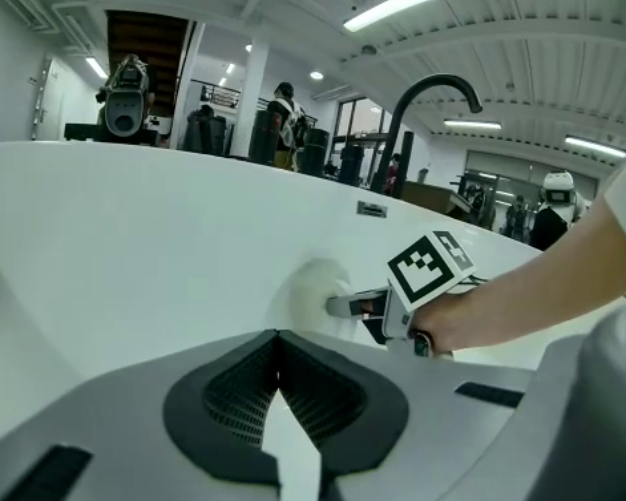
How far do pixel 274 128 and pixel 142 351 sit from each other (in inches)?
15.40

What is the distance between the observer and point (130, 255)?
18.3cm

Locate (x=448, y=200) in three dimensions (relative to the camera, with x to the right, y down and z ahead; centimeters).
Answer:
(91.6, -32.1, 123.8)

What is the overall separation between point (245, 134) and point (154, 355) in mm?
2849

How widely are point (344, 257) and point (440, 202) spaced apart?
48.60 inches

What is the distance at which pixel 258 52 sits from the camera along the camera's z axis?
2.006 meters

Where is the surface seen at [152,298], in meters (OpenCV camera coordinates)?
(-0.206, 0.067, 0.209)

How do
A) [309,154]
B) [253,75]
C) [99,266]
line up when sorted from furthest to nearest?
[253,75]
[309,154]
[99,266]

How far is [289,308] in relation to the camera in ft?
1.160

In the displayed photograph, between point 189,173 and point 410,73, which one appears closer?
point 189,173

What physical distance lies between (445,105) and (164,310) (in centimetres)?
535.0

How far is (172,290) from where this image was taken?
0.735 ft

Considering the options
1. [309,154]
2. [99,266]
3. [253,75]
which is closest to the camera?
[99,266]

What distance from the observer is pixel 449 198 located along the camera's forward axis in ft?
4.053

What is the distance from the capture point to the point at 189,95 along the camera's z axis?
107.04 inches

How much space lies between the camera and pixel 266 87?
262.96 inches

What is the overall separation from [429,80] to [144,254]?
0.615 meters

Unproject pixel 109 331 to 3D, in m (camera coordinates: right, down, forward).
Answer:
(-0.261, 0.115, 0.176)

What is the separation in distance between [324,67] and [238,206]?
4.011 meters

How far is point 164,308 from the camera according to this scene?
22.2cm

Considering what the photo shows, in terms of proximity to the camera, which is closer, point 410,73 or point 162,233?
point 162,233

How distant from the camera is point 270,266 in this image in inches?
12.19

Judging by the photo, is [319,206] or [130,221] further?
[319,206]
